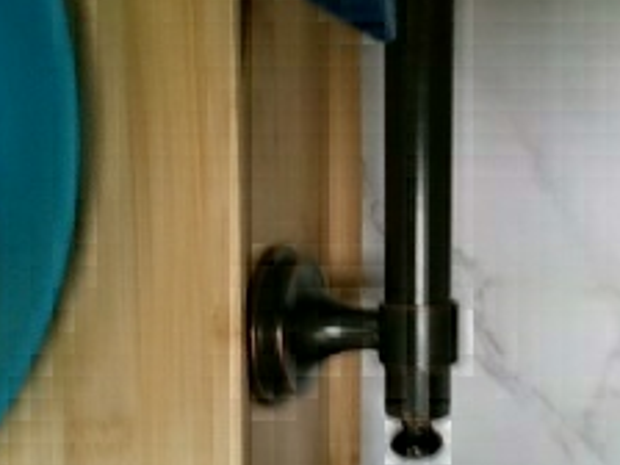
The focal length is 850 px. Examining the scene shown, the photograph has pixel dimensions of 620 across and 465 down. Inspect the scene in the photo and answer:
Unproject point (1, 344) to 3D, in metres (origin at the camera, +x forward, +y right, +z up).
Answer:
(0.235, -0.079, -0.029)

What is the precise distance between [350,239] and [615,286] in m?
0.107

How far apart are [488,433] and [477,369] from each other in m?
0.027

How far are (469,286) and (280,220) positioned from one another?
0.320 feet

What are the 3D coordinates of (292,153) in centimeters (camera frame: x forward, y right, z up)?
(29.2, -0.6, 2.7)

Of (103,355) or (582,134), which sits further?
(582,134)

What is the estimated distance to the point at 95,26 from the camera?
238 millimetres

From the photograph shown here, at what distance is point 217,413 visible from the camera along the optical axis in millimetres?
235

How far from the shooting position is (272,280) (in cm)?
26.0

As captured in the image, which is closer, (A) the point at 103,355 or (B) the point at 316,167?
(A) the point at 103,355

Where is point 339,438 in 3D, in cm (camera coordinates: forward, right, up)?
(34.1, 1.1, -8.2)

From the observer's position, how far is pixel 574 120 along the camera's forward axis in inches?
12.73

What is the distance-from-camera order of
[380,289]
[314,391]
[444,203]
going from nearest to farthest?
[444,203]
[314,391]
[380,289]

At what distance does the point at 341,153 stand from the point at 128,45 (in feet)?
0.399

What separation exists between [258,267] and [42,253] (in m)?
0.063

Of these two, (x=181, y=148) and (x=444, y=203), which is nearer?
(x=181, y=148)

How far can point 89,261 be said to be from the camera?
0.243m

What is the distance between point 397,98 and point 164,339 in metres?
0.097

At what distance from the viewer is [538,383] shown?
13.14 inches

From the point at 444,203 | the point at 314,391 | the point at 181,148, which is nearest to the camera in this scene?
the point at 181,148

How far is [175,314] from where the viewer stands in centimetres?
23.7

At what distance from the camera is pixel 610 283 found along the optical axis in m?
0.322

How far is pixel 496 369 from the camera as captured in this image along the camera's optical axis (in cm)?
33.9
